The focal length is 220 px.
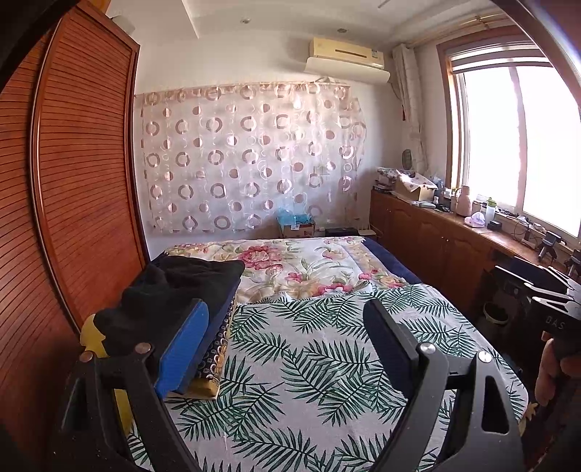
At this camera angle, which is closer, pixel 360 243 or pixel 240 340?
pixel 240 340

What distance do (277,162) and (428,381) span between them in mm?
2052

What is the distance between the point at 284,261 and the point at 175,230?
4.332 ft

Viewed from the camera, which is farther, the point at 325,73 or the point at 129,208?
the point at 325,73

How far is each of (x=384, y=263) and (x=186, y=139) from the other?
1846 mm

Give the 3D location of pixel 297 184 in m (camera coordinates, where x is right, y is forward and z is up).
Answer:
(0.124, 2.058, 0.552)

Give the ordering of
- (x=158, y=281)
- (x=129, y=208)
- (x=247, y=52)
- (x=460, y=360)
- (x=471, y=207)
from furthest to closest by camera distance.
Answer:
(x=247, y=52) → (x=471, y=207) → (x=129, y=208) → (x=158, y=281) → (x=460, y=360)

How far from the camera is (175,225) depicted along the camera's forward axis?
78.28 inches

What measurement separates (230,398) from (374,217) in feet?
7.27

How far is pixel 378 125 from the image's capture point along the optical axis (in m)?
1.93

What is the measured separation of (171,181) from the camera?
1.83m

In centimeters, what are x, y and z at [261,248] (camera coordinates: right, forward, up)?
(-14.3, 141.8, -2.6)

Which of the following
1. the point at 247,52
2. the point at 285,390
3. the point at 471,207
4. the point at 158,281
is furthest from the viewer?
the point at 247,52

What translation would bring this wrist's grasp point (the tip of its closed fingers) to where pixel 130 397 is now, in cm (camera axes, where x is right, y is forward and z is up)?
(-4.9, -8.4, -1.4)

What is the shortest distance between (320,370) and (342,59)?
2281 mm

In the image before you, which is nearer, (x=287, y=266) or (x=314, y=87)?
(x=287, y=266)

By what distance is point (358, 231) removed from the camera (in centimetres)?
223.7

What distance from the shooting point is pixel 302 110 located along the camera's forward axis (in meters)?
1.79

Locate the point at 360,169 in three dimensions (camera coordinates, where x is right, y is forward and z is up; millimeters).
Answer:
(763, 2073, 749)

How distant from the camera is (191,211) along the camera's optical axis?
6.474 ft

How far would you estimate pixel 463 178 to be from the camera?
1423 mm

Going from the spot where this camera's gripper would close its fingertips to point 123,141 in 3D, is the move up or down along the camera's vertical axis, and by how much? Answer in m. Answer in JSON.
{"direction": "up", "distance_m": 0.556}

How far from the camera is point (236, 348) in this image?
37.5cm

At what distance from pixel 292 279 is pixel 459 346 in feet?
2.70

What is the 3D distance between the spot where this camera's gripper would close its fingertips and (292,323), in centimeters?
33.7

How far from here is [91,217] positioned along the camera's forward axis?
0.64 meters

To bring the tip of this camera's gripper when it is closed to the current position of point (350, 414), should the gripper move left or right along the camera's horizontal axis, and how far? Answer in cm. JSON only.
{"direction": "right", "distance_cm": 9.6}
